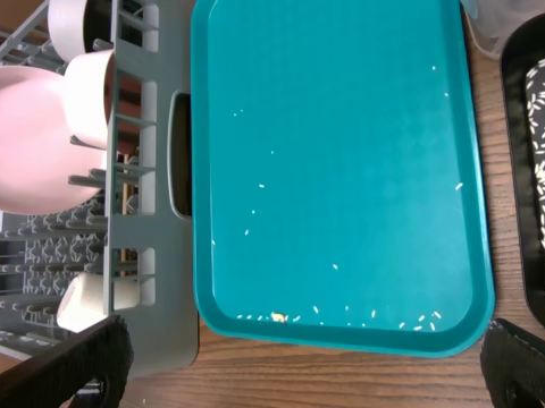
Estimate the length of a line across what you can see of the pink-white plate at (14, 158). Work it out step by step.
Real size ≈ 18.1 cm
Edges: (25, 67), (25, 213)
Apparent size = 213 - 67 = 146 px
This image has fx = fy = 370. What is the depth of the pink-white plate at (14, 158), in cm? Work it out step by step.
Distance from the camera = focal length * real size / apparent size = 370 * 18.1 / 146 = 45.9 cm
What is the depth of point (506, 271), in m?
0.247
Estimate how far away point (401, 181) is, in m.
0.293
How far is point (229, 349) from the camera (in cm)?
39.0
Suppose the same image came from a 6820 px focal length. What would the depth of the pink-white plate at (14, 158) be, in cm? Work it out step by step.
Distance from the camera = focal length * real size / apparent size = 6820 * 18.1 / 146 = 845.5 cm
